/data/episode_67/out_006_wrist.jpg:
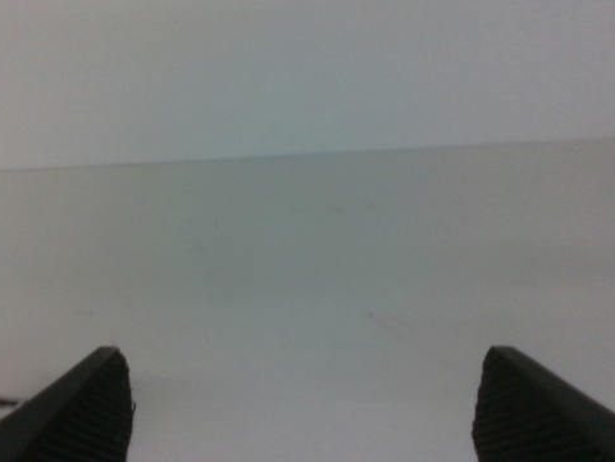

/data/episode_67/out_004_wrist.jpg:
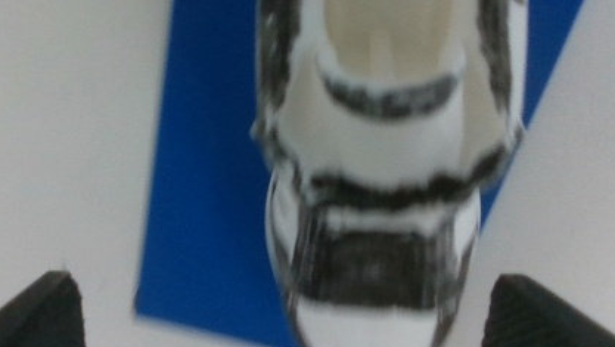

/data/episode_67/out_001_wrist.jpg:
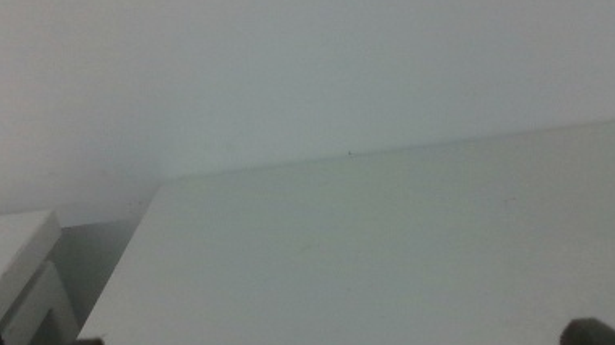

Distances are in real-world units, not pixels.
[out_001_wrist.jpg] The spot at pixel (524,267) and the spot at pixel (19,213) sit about 18.4 in from each other.
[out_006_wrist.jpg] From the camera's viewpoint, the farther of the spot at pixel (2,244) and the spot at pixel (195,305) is the spot at pixel (2,244).
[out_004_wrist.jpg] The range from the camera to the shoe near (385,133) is 6.0 in.
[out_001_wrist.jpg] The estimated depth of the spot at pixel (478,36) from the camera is 23.5 in.
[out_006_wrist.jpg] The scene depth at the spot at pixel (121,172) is 24.9 in.
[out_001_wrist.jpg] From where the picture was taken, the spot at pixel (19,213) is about 27.1 in away.
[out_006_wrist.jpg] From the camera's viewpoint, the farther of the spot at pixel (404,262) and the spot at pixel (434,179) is the spot at pixel (434,179).
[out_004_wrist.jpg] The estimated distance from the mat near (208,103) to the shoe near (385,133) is 2.9 in.
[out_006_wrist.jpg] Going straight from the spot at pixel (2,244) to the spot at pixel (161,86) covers 8.7 in.
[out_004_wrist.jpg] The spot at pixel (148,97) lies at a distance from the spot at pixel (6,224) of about 2.9 in.
